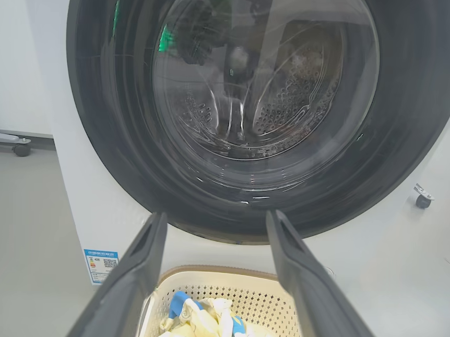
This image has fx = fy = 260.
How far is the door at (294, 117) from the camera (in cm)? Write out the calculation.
Physical size ≈ 43.9 cm
Edges: (80, 117), (449, 117)
Apparent size = 449 - 80 = 369 px
Distance = focal length · physical size / apparent size = 260 · 43.9 / 369 = 30.9 cm
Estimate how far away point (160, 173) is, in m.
0.36
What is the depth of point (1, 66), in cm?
83.9
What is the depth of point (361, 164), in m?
0.35
